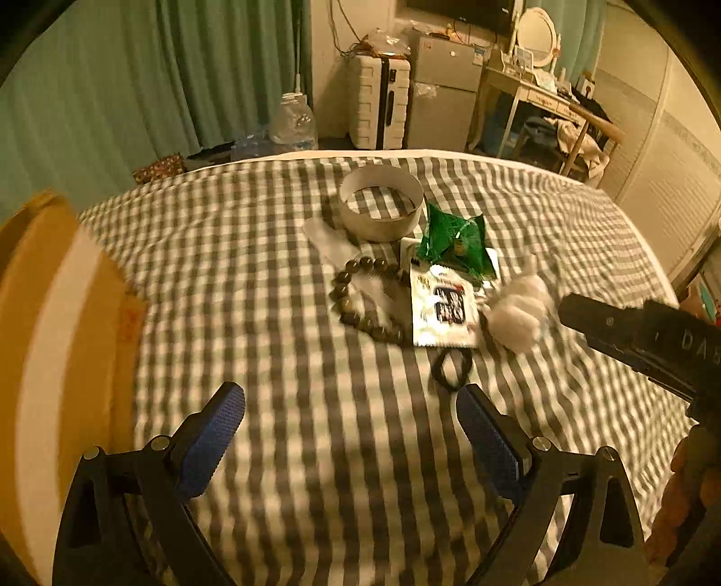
Q1. At what distance from the camera does the green packet at [455, 244] appear?
A1. 201mm

Q2. Assess if the white sachet at [444, 311] is at a larger distance from the camera than the white suitcase at [379, 104]. Yes or no?
A2. no

Q3. How far does the camera sit from the white plush rabbit at [518, 311]?
A3. 175mm

Q4. What distance separates the white suitcase at [379, 104] from the white plush rabbit at [518, 311]?
A4. 1437mm

